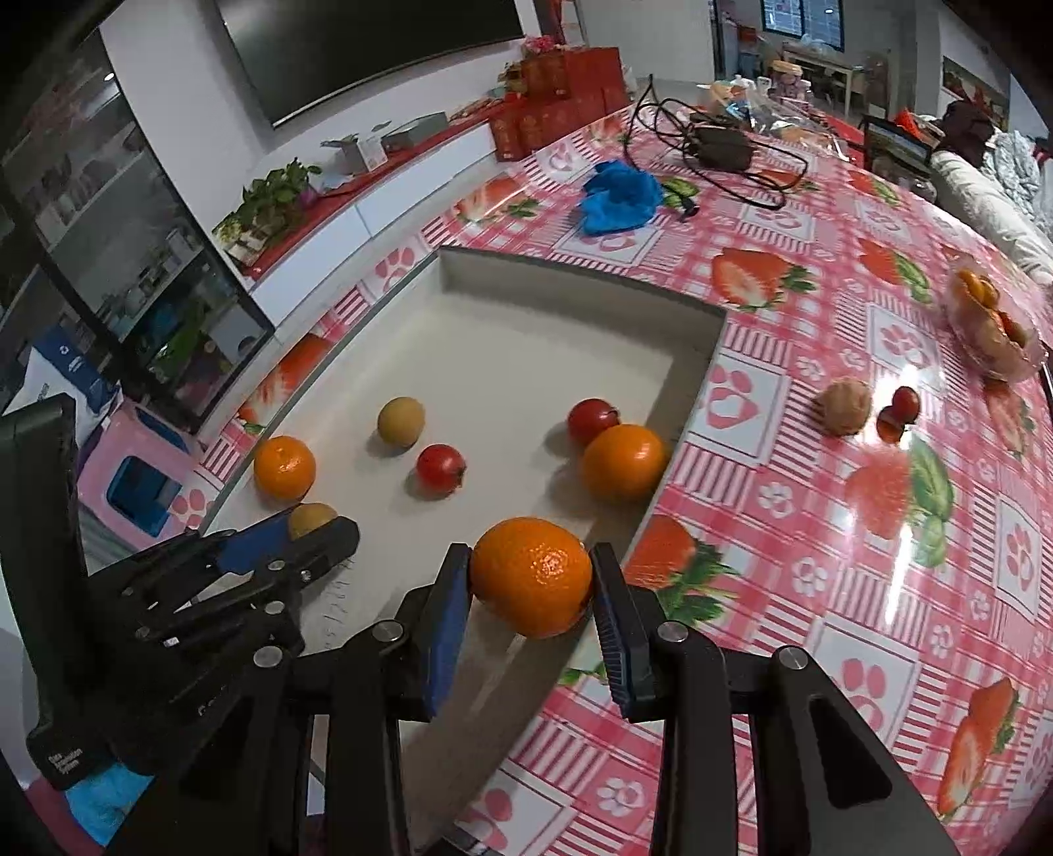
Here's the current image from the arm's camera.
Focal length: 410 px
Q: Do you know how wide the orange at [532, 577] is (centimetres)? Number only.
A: 3.5
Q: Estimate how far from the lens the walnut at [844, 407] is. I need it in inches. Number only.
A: 6.5
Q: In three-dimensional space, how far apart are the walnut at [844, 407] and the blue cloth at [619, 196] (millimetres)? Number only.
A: 269
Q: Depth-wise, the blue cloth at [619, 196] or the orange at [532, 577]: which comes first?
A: orange
